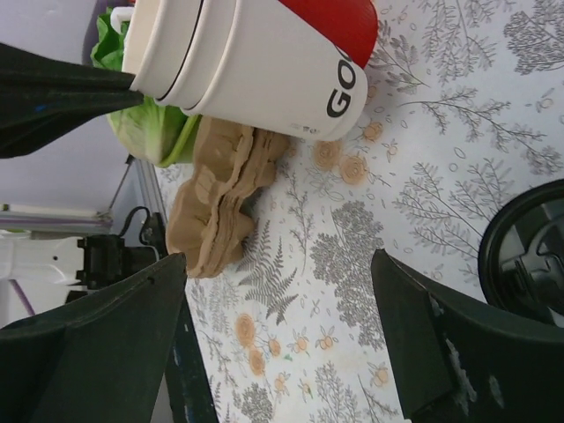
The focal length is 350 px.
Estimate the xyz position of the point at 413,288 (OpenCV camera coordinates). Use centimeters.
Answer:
(3.9, 2.2, 10.2)

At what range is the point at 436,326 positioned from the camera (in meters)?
0.087

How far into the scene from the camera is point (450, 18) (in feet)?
0.889

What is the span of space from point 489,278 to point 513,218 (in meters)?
0.038

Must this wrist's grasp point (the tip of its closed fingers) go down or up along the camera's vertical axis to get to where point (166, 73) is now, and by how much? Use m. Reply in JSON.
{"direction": "up", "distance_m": 0.090}

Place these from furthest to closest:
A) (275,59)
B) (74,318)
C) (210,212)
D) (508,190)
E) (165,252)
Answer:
(165,252) > (210,212) > (508,190) > (275,59) > (74,318)

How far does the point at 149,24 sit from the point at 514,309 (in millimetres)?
275

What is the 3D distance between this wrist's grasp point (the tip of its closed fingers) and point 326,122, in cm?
12.9

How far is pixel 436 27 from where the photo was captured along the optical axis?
0.915 feet

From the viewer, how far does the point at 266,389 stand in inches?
15.34

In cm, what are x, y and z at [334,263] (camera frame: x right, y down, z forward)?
(5.0, 4.7, 33.6)

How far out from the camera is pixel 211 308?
491mm

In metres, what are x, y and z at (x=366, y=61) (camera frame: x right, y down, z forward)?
(0.079, -0.146, 0.326)

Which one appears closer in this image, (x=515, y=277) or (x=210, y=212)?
(x=515, y=277)

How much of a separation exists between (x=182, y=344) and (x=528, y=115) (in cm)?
53.0

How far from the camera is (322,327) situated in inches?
13.34

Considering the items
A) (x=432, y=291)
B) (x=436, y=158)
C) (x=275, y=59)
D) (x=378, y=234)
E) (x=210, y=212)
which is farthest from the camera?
(x=210, y=212)

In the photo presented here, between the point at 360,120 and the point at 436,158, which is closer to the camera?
the point at 436,158

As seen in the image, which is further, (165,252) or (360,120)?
(165,252)

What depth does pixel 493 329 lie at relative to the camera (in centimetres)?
7.0

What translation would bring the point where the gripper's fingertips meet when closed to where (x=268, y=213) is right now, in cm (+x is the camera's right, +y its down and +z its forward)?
(-1.5, -2.1, 26.6)

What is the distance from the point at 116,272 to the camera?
54.3cm

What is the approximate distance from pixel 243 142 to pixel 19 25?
464 millimetres

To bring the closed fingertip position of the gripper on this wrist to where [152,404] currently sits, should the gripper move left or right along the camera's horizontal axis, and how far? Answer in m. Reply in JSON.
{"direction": "left", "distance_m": 0.041}

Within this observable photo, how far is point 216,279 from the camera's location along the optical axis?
486 mm

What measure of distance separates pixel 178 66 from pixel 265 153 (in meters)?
0.186

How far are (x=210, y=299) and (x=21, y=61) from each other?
0.395 meters
